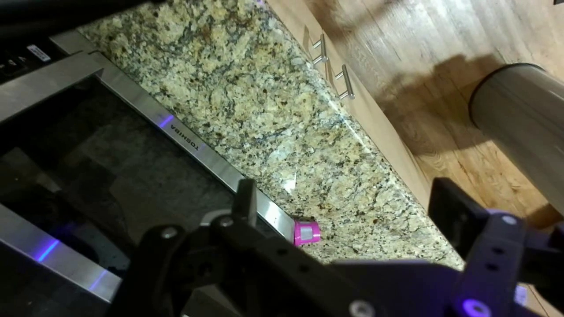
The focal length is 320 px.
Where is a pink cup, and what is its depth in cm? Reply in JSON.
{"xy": [307, 233], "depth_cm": 57.6}
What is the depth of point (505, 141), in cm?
116.4
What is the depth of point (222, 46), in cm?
43.1
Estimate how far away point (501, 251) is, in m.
0.092
